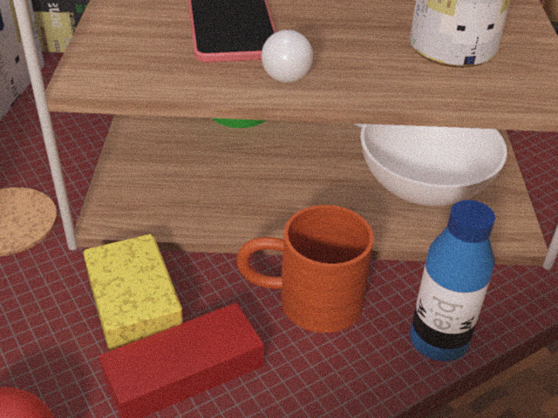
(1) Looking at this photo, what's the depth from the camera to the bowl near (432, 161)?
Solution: 73.8 cm.
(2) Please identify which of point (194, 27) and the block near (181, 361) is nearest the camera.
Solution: The block near (181, 361).
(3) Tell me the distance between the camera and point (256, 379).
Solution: 55.5 cm.
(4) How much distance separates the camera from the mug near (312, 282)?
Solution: 55.4 cm.
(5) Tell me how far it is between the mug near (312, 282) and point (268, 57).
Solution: 17.3 cm.
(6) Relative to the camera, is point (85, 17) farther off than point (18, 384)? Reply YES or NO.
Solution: YES.
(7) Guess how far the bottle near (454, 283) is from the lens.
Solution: 51.6 cm.
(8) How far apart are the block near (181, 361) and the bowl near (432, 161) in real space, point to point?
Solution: 34.2 cm.
